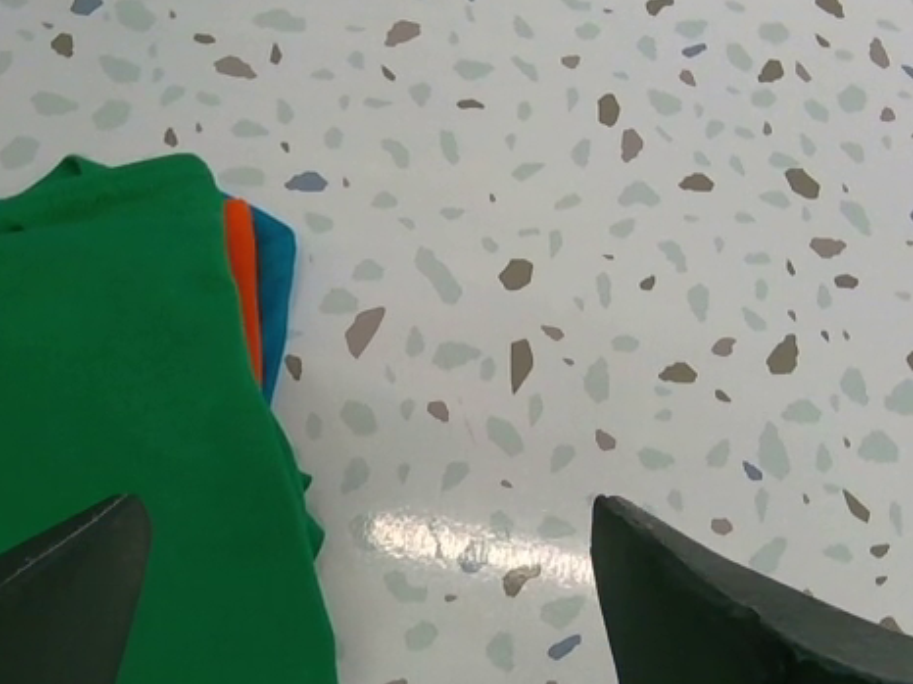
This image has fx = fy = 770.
**The gripper tips — how far from the fabric @ (63, 379)? Report lengths in cm. Reply in plain English.**
approx 15.3 cm

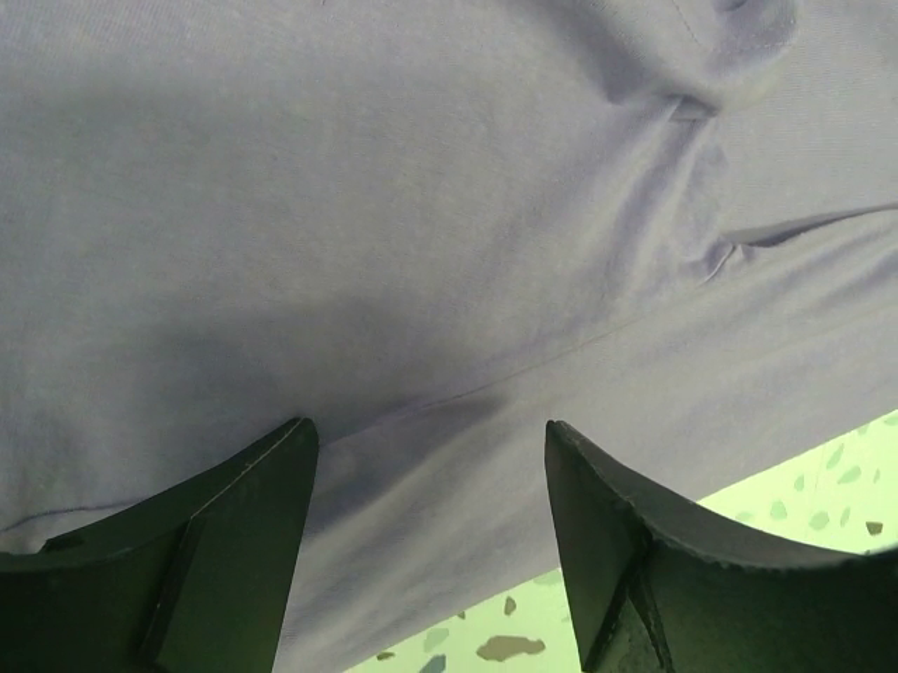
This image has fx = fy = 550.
**The gripper tips — how far from the fabric @ (435, 227)? Report lengths in cm. Reply in plain English.**
approx 5.5 cm

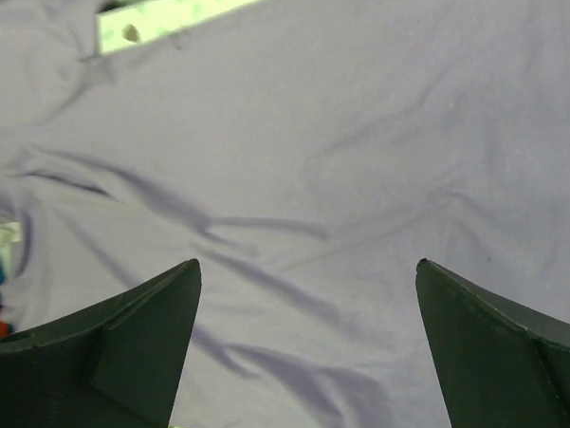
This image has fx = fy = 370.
**The gripper tips — how far from the fabric @ (319, 140)? Report lengths in cm. Reply in plain English.**
approx 16.6 cm

